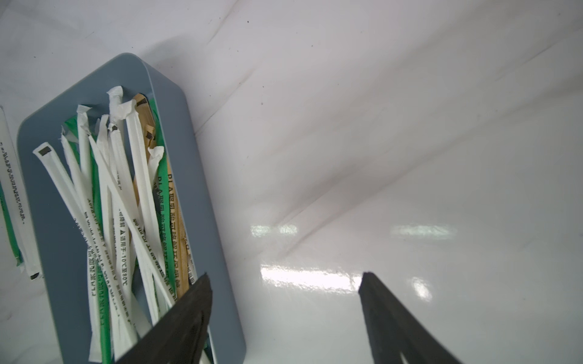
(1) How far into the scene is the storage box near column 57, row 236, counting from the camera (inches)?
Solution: 8.1in
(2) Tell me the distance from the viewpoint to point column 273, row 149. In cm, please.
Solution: 16.4cm
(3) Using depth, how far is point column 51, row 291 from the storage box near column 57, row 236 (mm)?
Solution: 49mm
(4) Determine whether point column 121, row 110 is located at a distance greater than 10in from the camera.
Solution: no
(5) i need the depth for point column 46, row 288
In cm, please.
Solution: 19.8cm
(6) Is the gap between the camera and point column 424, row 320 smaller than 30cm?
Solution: yes
